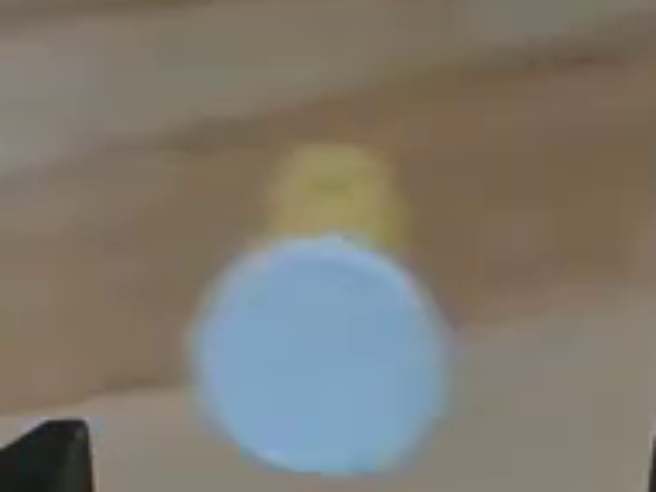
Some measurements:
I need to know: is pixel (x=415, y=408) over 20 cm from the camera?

No

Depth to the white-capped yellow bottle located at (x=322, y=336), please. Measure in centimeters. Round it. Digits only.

12

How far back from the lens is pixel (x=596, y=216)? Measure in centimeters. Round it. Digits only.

17

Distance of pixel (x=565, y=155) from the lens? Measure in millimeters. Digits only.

171

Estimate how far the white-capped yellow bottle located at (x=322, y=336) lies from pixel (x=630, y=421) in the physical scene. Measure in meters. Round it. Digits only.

0.09

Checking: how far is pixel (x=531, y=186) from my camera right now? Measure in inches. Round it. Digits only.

7

